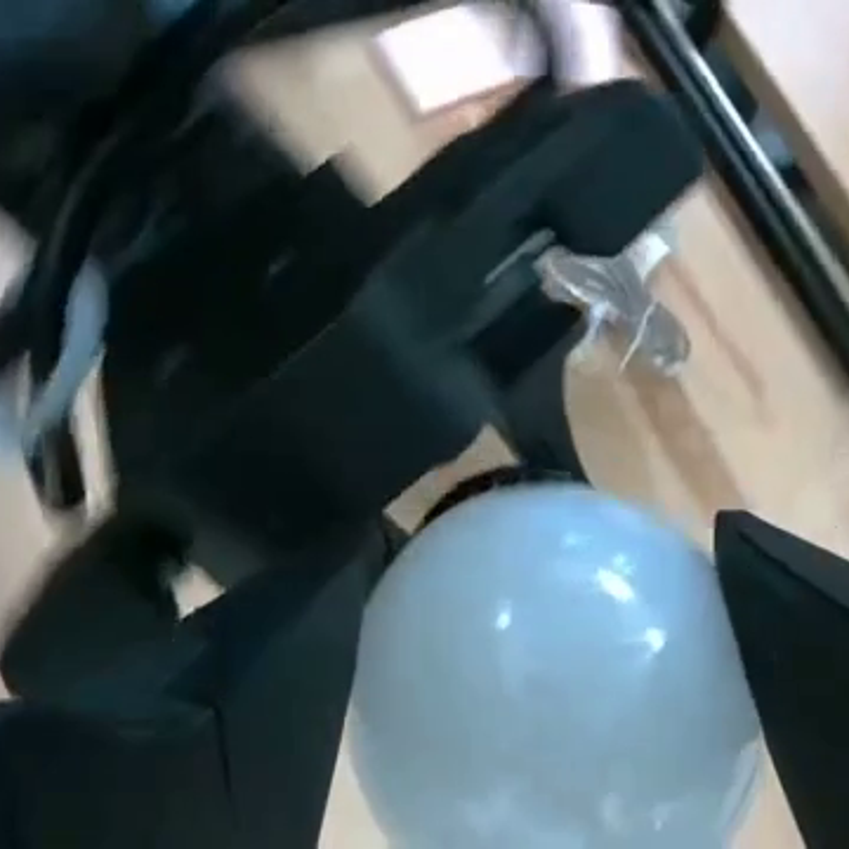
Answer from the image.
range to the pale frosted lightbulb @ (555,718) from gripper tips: 1.0 inches.
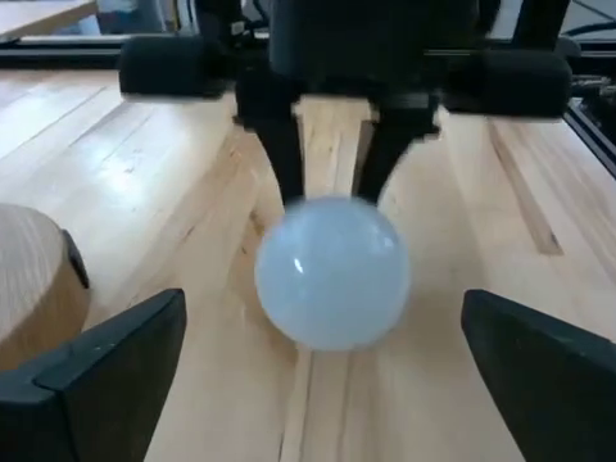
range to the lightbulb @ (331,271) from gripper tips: 1.7 inches.
